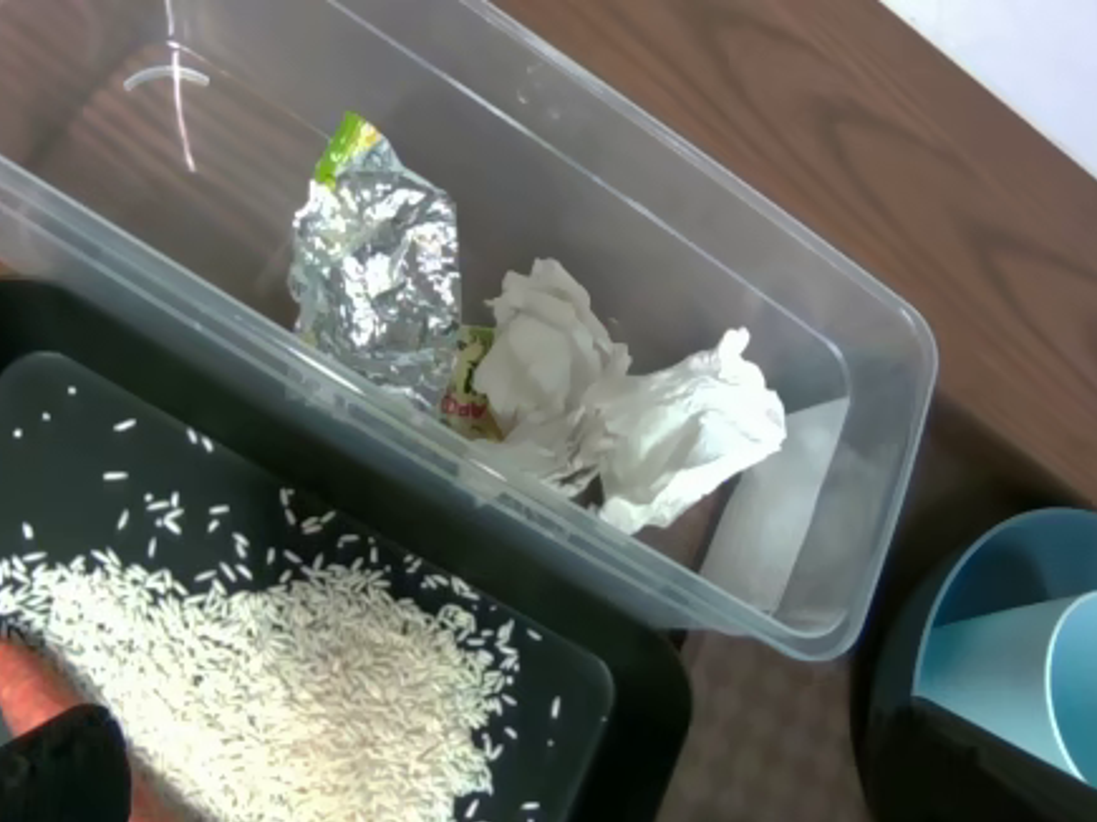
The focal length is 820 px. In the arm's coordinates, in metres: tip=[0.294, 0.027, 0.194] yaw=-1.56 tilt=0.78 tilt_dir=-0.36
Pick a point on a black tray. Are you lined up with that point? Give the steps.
Black tray: at (18, 354)
Where the gripper would land if lowered vertically: (289, 696)
Offset right in the image ≈ -0.096 m
Offset up in the image ≈ 0.109 m
Image right, in the arm's axes = (cos(yaw), sin(yaw)) = (cos(-1.56), sin(-1.56)) = (0.011, -1.000)
Image up, in the arm's axes = (-sin(yaw), cos(yaw)) = (1.000, 0.011)
Move = offset right * image right + offset up * image up = -0.096 * (0.011, -1.000) + 0.109 * (1.000, 0.011) = (0.108, 0.097) m
Target = tip + move = (0.294, 0.027) + (0.108, 0.097) = (0.402, 0.124) m
Length of the move = sqrt(0.108^2 + 0.097^2) = 0.145 m
Lined up (within 0.02 m)? 0.145 >= 0.02, so no
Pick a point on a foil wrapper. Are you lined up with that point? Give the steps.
Foil wrapper: at (377, 223)
Where the gripper would land if lowered vertically: (289, 696)
Offset right in the image ≈ 0.014 m
Offset up in the image ≈ 0.160 m
Image right, in the arm's axes = (cos(yaw), sin(yaw)) = (cos(-1.56), sin(-1.56)) = (0.011, -1.000)
Image up, in the arm's axes = (-sin(yaw), cos(yaw)) = (1.000, 0.011)
Move = offset right * image right + offset up * image up = 0.014 * (0.011, -1.000) + 0.160 * (1.000, 0.011) = (0.160, -0.012) m
Target = tip + move = (0.294, 0.027) + (0.160, -0.012) = (0.454, 0.015) m
Length of the move = sqrt(0.160^2 + (-0.012)^2) = 0.160 m
Lined up (within 0.02 m)? 0.160 >= 0.02, so no
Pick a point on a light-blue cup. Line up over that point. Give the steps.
Light-blue cup: at (1032, 654)
Where the gripper would land if lowered vertically: (289, 696)
Offset right in the image ≈ 0.243 m
Offset up in the image ≈ 0.016 m
Image right, in the arm's axes = (cos(yaw), sin(yaw)) = (cos(-1.56), sin(-1.56)) = (0.011, -1.000)
Image up, in the arm's axes = (-sin(yaw), cos(yaw)) = (1.000, 0.011)
Move = offset right * image right + offset up * image up = 0.243 * (0.011, -1.000) + 0.016 * (1.000, 0.011) = (0.019, -0.243) m
Target = tip + move = (0.294, 0.027) + (0.019, -0.243) = (0.313, -0.216) m
Length of the move = sqrt(0.019^2 + (-0.243)^2) = 0.244 m
Lined up before the move (within 0.02 m)? 0.244 >= 0.02, so no
